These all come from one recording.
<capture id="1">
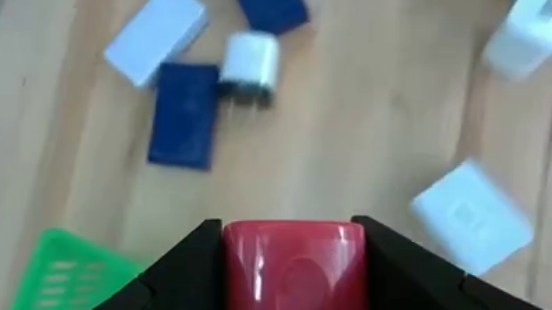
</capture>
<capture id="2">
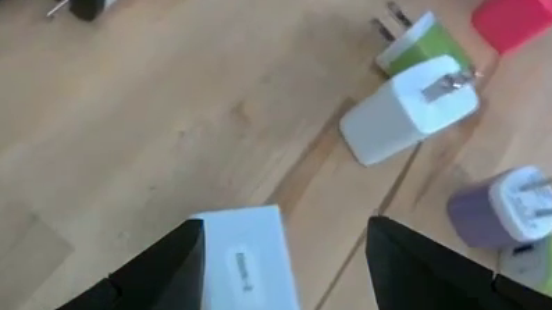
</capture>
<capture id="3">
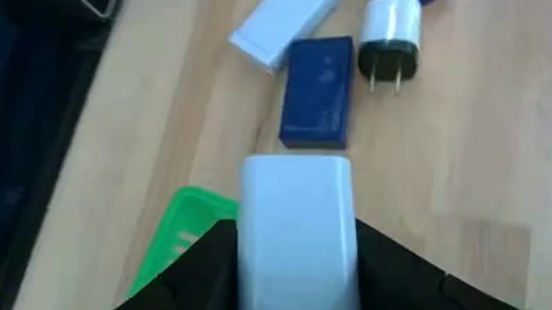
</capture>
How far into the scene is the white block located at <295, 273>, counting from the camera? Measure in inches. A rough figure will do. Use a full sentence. The distance between the lens and the white block located at <295, 273> is 3 inches.
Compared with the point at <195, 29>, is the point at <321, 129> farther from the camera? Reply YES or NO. NO
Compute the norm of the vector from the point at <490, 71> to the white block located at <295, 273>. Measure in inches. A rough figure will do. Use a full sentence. distance from the point at <490, 71> to the white block located at <295, 273> is roughly 8 inches
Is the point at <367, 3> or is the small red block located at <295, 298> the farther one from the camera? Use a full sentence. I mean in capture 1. As for the point at <367, 3> and the small red block located at <295, 298>, the farther away is the point at <367, 3>.
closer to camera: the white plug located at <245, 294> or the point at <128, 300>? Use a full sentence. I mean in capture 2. The white plug located at <245, 294> and the point at <128, 300> differ in depth, and the closer of them is the point at <128, 300>.
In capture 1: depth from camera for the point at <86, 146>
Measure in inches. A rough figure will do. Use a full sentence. In camera coordinates, the point at <86, 146> has a depth of 11 inches.
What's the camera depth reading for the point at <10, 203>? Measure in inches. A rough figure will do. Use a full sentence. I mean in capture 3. The estimated depth of the point at <10, 203> from the camera is 12 inches.
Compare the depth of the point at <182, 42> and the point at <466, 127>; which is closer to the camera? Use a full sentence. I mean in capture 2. The nearer to the camera, of the point at <182, 42> and the point at <466, 127>, is the point at <182, 42>.
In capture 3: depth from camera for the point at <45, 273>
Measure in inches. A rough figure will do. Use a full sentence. From the lens, the point at <45, 273> is about 11 inches away.
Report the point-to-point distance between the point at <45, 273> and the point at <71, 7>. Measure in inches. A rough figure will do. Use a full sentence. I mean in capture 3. Between the point at <45, 273> and the point at <71, 7>, the distance is 7 inches.
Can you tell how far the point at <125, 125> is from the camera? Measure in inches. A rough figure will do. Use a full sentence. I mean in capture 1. The camera sees the point at <125, 125> at a depth of 11 inches.
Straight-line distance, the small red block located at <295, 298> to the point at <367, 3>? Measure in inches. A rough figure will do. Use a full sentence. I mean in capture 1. The real-world distance between the small red block located at <295, 298> and the point at <367, 3> is approximately 9 inches.
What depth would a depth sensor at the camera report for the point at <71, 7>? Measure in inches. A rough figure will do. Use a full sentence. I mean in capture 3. From where the picture was taken, the point at <71, 7> is about 12 inches away.
